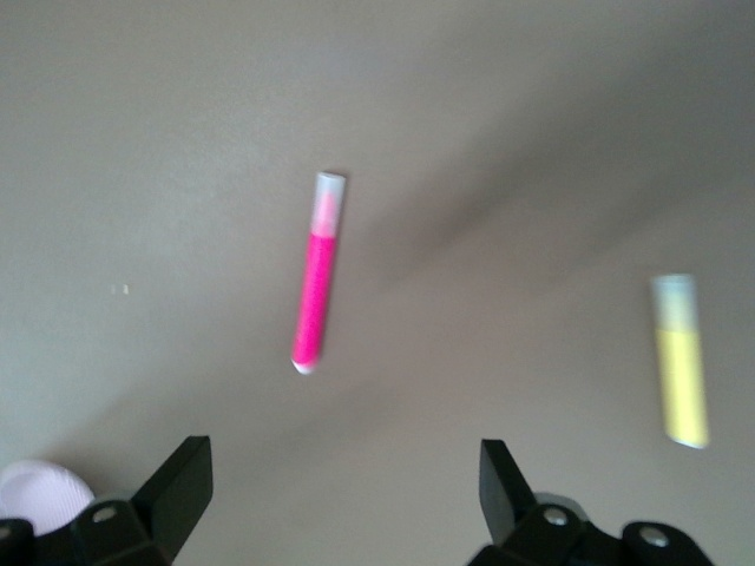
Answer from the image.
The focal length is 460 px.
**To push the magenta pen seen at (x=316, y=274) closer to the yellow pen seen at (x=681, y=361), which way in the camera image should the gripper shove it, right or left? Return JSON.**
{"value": "right"}

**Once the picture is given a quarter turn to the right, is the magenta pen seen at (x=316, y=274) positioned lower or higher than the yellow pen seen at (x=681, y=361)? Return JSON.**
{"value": "higher"}

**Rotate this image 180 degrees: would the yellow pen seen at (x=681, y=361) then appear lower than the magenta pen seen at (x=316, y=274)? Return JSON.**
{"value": "no"}

